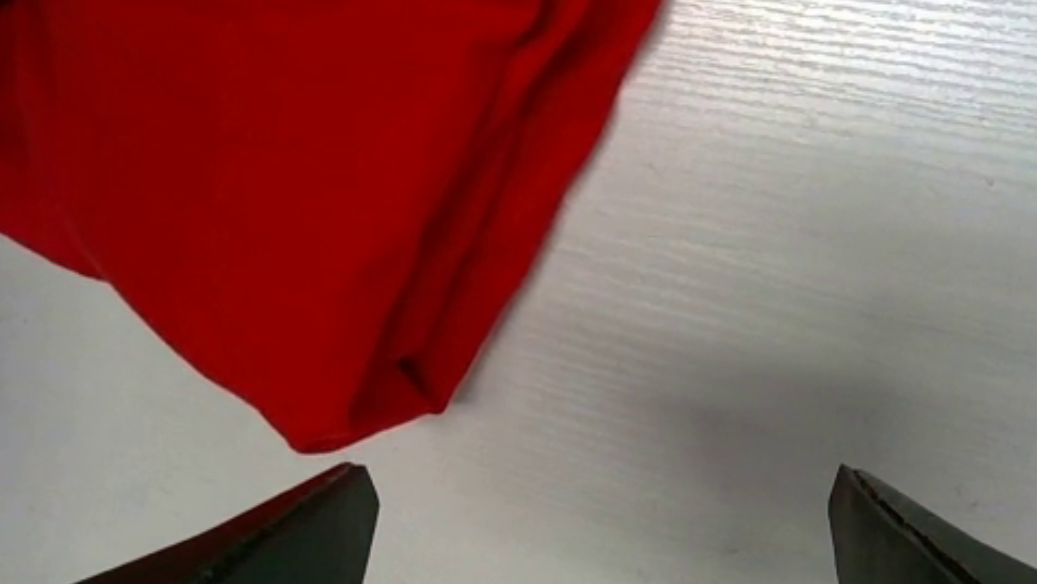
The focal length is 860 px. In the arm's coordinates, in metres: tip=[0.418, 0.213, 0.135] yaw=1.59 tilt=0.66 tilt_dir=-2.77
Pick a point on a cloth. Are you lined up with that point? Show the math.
Cloth: at (290, 96)
Spot straight below the gripper: (720, 344)
Gap right in the image ≈ -0.119 m
Gap up in the image ≈ 0.071 m
Image right, in the arm's axes = (cos(yaw), sin(yaw)) = (cos(1.59), sin(1.59)) = (-0.019, 1.000)
Image up, in the arm's axes = (-sin(yaw), cos(yaw)) = (-1.000, -0.019)
Move = gap right × image right + gap up × image up = -0.119 × (-0.019, 1.000) + 0.071 × (-1.000, -0.019) = (-0.069, -0.120) m
Goal = tip + move = (0.418, 0.213) + (-0.069, -0.120) = (0.349, 0.093) m
Distance to move = √((-0.069)² + (-0.120)²) = 0.138 m
Lined up (within 0.02 m)? 0.138 ≥ 0.02, so no
